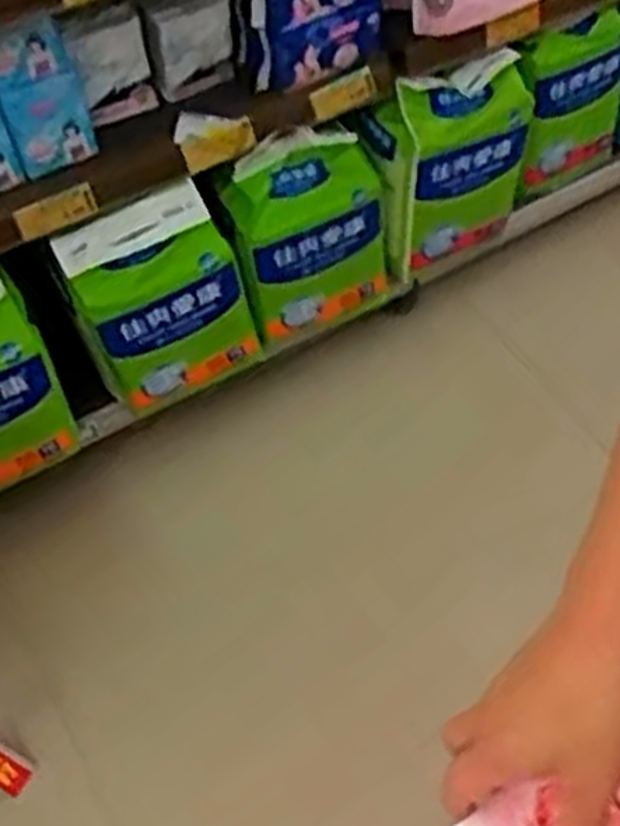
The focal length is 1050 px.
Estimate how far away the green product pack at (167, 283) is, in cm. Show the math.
Edges: (121, 207), (204, 388)
Real size ~ 24.2 cm
Size in pixels = sqrt((204 - 121)**2 + (388 - 207)**2) = 199 px
Depth = focal length * real size / size in pixels = 1050 * 24.2 / 199 = 127.7 cm
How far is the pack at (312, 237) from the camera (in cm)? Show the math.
Edges: (282, 135), (340, 321)
Real size ~ 25.2 cm
Size in pixels = sqrt((340 - 282)**2 + (321 - 135)**2) = 195 px
Depth = focal length * real size / size in pixels = 1050 * 25.2 / 195 = 135.7 cm
